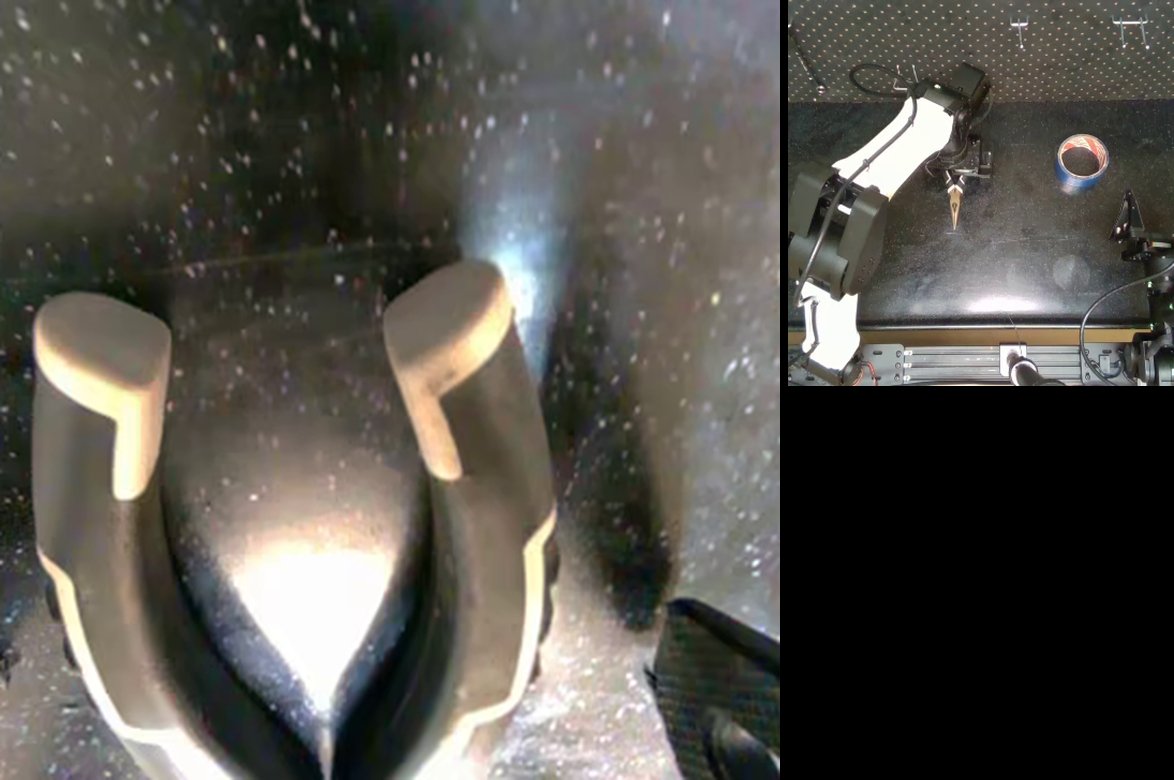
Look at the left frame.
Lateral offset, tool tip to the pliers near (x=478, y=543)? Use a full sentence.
Laterally, the pliers near (x=478, y=543) lies away from the gripper tips by 0.7 in to the right.
